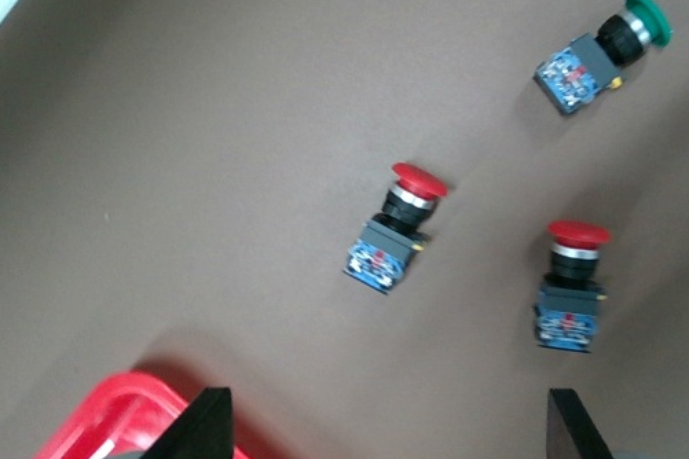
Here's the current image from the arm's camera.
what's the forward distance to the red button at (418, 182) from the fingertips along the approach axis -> 163mm more.
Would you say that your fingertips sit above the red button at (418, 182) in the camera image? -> No.
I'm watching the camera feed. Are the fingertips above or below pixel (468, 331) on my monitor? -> In the picture, the fingertips are below pixel (468, 331).
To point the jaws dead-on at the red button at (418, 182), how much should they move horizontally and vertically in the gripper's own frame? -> It's 6mm right and 58mm up in the gripper's frame.
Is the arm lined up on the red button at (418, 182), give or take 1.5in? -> No
